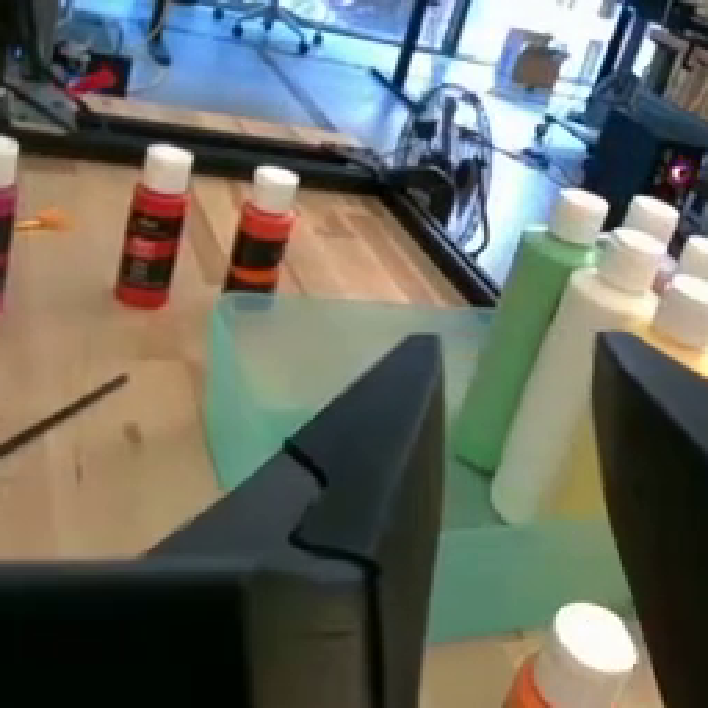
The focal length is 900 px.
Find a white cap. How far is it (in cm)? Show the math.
Position in the image: (587, 656)
Endpoints: (542, 645), (626, 682)
Apparent size = sqrt((626 - 542)**2 + (682 - 645)**2) = 92 px
True size ~ 2.6 cm
Distance = focal length * true size / apparent size = 900 * 2.6 / 92 = 25.4 cm
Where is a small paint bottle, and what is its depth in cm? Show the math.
Position in the image: (159, 200)
Endpoints: (139, 304), (170, 147)
Apparent size = sqrt((170 - 139)**2 + (304 - 147)**2) = 160 px
True size ~ 10.1 cm
Distance = focal length * true size / apparent size = 900 * 10.1 / 160 = 56.8 cm
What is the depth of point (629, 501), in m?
0.09
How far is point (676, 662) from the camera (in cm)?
8.2
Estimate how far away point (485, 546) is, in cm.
35.5
